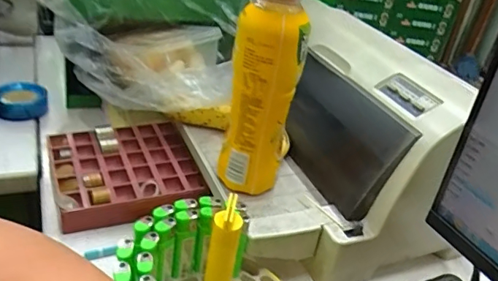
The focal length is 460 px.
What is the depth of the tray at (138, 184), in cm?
48.9
